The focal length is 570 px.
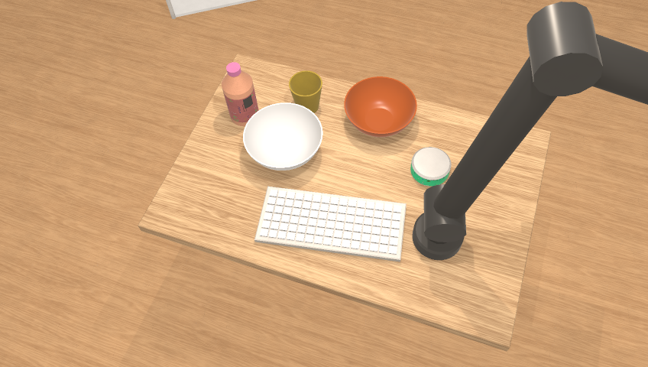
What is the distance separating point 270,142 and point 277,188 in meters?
0.130

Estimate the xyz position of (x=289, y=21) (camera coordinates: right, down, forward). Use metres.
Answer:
(-0.150, -0.715, 2.519)

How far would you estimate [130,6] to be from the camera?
260.1 centimetres

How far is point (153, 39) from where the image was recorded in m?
2.490

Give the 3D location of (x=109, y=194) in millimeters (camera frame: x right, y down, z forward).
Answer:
(-784, 41, 2091)

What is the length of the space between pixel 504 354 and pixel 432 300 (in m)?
0.781

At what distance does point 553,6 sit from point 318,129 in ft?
2.153

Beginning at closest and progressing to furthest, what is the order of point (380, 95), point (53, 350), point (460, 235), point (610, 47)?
point (610, 47)
point (460, 235)
point (380, 95)
point (53, 350)

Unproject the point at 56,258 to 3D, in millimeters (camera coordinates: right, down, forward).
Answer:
(-918, 256, 1967)

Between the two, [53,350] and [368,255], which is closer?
[368,255]

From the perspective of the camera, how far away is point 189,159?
1302 mm

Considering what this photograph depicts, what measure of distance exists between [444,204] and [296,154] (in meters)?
0.403

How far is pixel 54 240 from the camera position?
2.002 m

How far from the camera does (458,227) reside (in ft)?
3.414

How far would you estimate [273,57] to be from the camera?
2.411 metres

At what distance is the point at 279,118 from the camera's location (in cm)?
131.7

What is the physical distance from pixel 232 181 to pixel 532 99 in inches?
28.02

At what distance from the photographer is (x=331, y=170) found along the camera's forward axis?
1.273 m

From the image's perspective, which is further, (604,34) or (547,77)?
(604,34)

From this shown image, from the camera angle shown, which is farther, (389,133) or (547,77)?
(389,133)

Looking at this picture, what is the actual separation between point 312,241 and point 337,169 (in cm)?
19.1

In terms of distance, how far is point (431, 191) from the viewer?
1.083 metres

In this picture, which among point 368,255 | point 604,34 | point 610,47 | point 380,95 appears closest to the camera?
point 610,47
